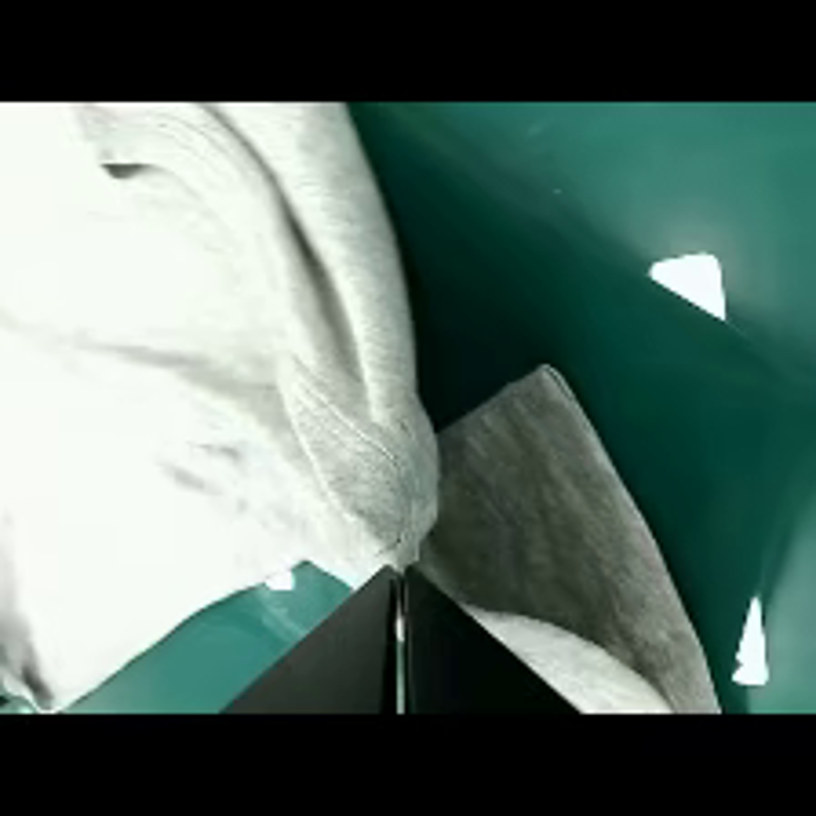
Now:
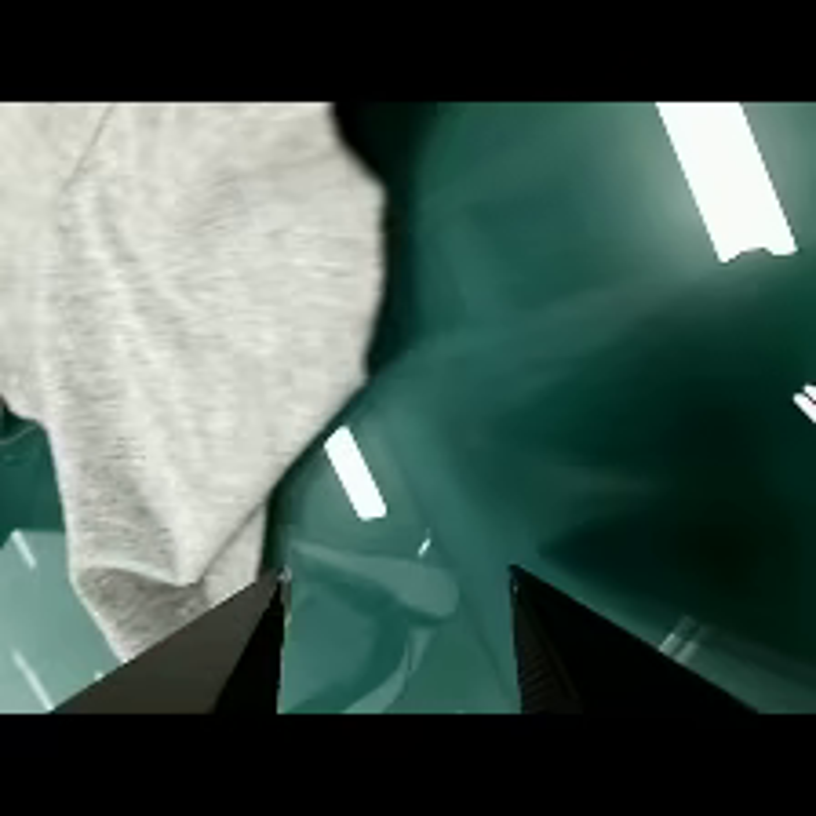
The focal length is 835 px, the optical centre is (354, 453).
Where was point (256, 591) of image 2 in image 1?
on the gripper
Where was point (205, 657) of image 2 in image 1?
on the gripper
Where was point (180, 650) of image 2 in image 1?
on the gripper
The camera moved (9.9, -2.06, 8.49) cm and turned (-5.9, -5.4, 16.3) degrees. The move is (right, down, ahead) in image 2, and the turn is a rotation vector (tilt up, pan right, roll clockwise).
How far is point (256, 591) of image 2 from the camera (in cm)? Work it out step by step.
Match in image 1: it moves with the camera, so can't triangulate
Depth ~ 18.0 cm
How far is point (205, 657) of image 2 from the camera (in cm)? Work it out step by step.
Match in image 1: it moves with the camera, so can't triangulate
Depth ~ 14.7 cm
